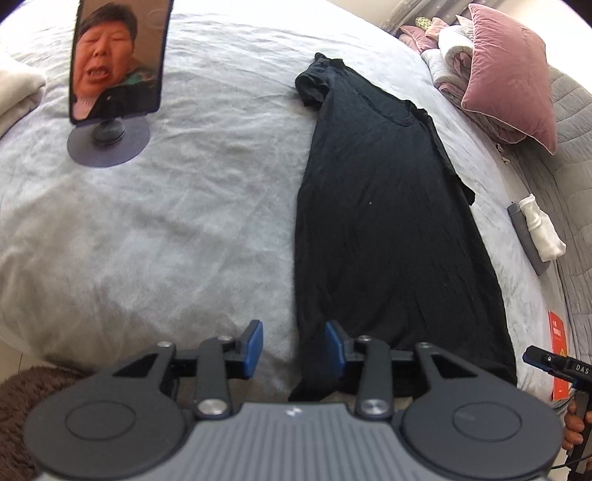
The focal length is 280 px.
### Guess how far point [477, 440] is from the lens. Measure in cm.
It's roughly 4.3 centimetres from the lens.

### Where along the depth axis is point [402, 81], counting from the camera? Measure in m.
That's 0.621 metres.

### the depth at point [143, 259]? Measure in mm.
165 millimetres.

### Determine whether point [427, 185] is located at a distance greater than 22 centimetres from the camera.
Yes

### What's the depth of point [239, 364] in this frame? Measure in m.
Maybe 0.095 metres.

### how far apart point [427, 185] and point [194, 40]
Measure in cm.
Roughly 42.6 centimetres.

